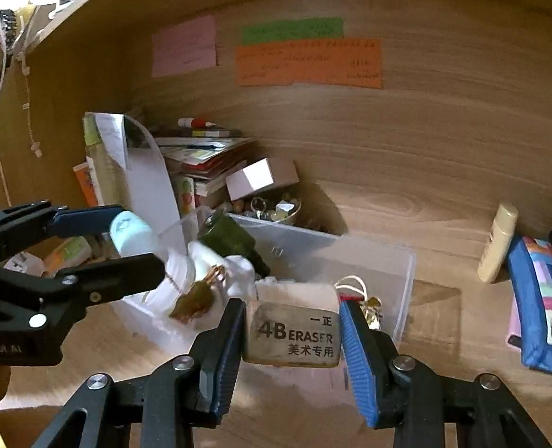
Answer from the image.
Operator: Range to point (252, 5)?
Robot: 317 millimetres from the camera.
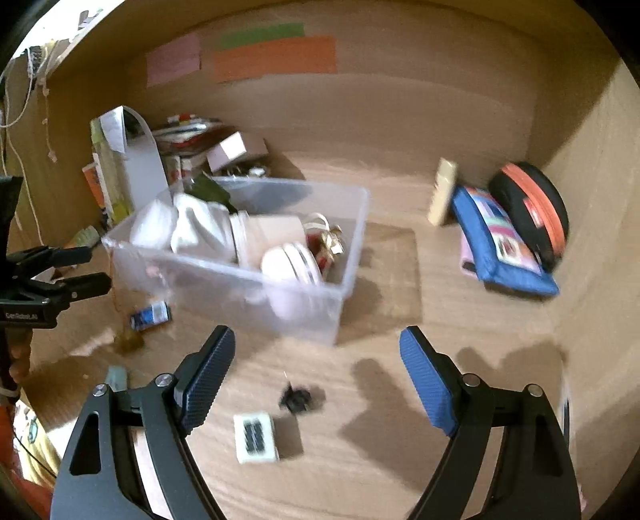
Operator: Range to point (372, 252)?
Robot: 292 millimetres from the camera.
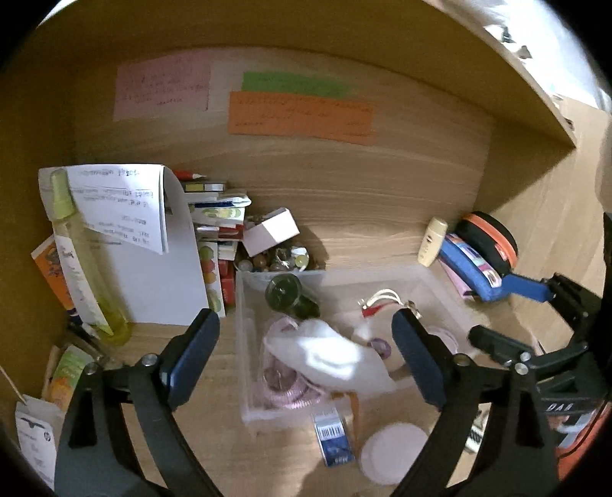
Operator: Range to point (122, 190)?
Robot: 134 millimetres from the camera.
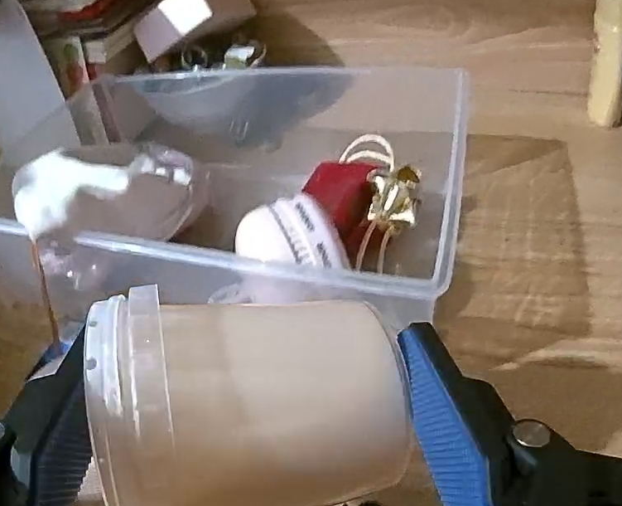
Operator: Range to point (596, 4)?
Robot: 281 millimetres from the camera.
